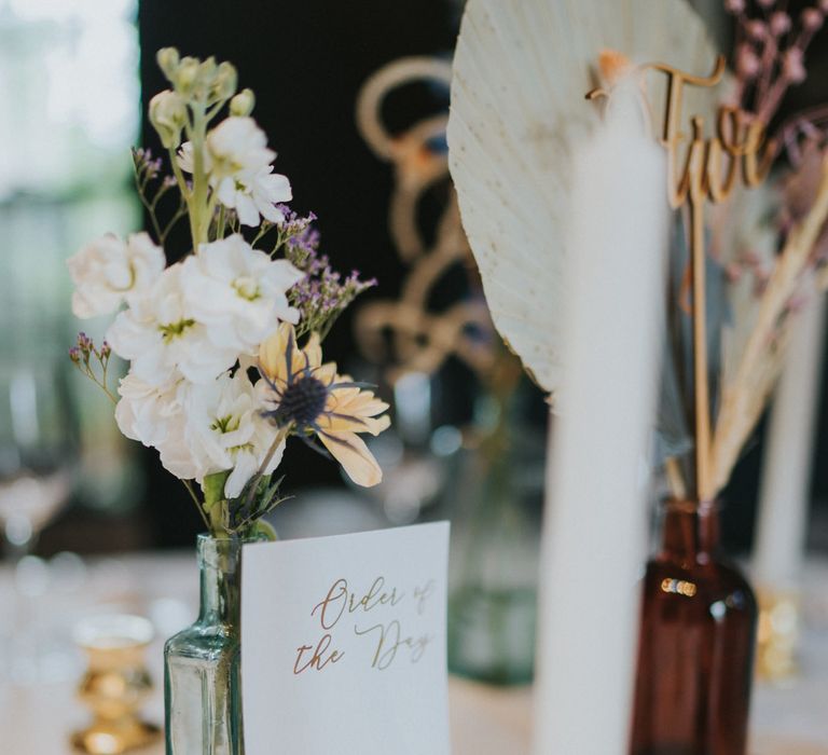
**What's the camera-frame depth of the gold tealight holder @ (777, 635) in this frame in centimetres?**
88.3 centimetres.

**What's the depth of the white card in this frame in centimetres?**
57.8 centimetres.

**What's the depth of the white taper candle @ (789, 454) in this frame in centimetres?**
90.3 centimetres.

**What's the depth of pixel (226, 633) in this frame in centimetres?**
57.2 centimetres.

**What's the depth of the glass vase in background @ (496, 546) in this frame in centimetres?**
88.4 centimetres.

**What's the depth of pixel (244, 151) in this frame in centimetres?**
54.2 centimetres.

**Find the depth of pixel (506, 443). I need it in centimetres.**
88.6 centimetres.

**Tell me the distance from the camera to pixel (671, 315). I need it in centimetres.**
66.9 centimetres.

